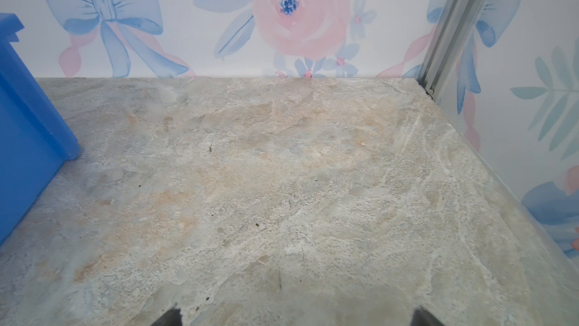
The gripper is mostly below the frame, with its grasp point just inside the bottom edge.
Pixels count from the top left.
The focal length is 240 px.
In the wrist camera, up or down from the end effector centerline, how far is the bright blue plastic bin @ (23,138)? [mm] No need to be exact. -> 27 millimeters up.
Tell me the along-axis distance from the gripper's tips to the bright blue plastic bin @ (23,138). [mm] No need to be exact. -> Something like 140 millimeters.
Operator question: is the bright blue plastic bin @ (23,138) on the right of the gripper? Reply YES or NO. -> NO
